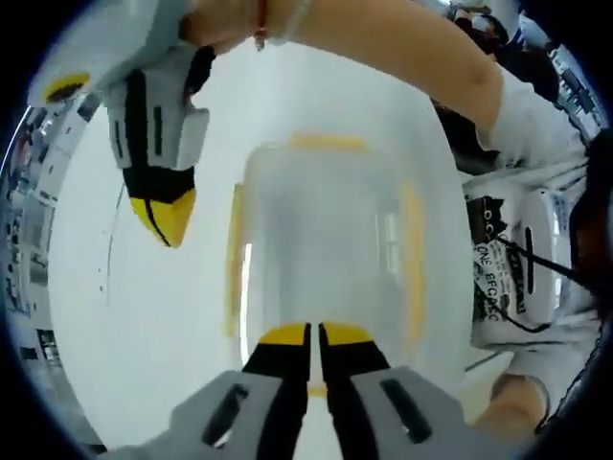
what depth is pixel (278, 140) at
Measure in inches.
9.8 inches.
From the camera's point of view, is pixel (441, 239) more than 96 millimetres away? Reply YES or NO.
YES.
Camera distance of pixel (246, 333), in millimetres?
193 millimetres.
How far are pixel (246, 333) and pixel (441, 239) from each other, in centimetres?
25.5 centimetres.
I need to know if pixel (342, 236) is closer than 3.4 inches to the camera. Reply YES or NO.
NO.
